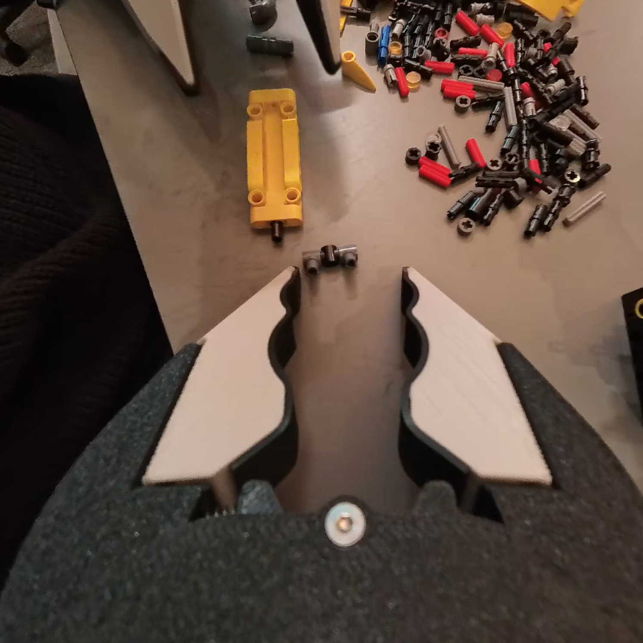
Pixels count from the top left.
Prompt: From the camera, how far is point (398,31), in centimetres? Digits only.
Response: 17.6

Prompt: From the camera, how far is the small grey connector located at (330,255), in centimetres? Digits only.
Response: 14.9

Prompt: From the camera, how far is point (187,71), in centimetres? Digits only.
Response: 11.3

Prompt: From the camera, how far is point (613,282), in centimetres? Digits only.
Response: 14.2

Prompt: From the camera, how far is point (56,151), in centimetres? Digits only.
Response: 23.3

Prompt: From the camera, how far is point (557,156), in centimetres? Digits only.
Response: 15.2

